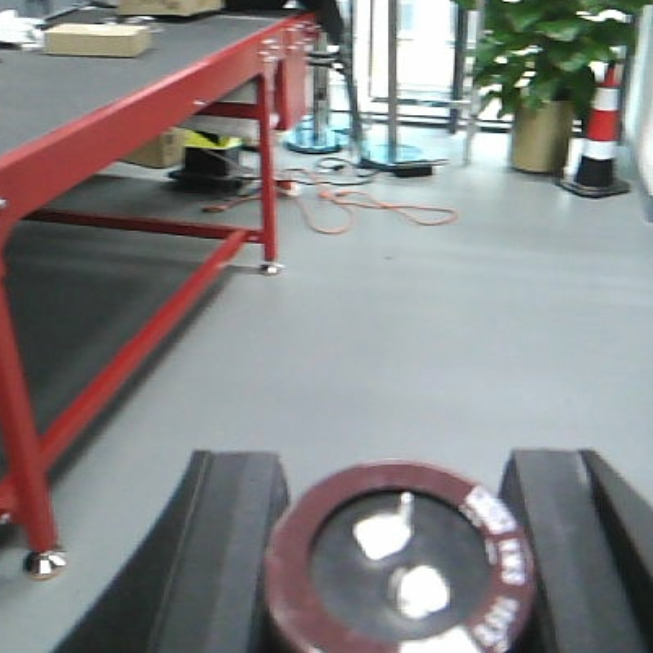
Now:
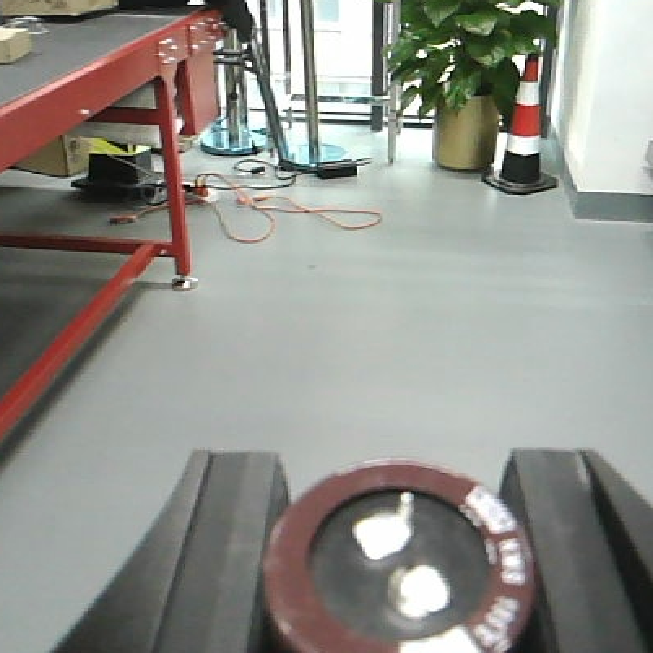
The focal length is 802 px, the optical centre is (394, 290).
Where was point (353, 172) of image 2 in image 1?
[429, 172]
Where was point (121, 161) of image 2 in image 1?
[213, 155]
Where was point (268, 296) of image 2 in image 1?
[349, 283]
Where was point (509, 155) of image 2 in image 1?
[584, 159]
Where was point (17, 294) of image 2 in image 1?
[120, 272]
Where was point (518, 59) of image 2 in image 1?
[597, 65]
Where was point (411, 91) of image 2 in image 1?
[490, 96]
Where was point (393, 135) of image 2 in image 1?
[469, 138]
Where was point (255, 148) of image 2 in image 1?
[338, 147]
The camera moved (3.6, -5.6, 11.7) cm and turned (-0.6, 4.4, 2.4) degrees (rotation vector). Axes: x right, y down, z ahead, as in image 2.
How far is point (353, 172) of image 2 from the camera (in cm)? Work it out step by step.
In image 1: (429, 172)
Lens distortion: small
Corrected for the turn = (429, 172) rotated by (0.6, -4.4, -2.4) degrees = (362, 163)
Disparity in x = 362 - 353 = 9 px, too small to triangulate
Depth ~ 322.0 cm
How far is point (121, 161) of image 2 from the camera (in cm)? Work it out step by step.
In image 1: (213, 155)
Lens distortion: small
Corrected for the turn = (213, 155) rotated by (0.6, -4.4, -2.4) degrees = (141, 153)
Disparity in x = 141 - 121 = 20 px
Pixels from centre = 141 - 394 = -253 px
Depth = (focal length * move right - pixels from centre * move ahead) / disparity = (802 * 3.6 - (-253) * 11.7) / 20 = (2887.2 - (-2960.1)) / 20 = 5847.3 / 20 = 292.4 cm
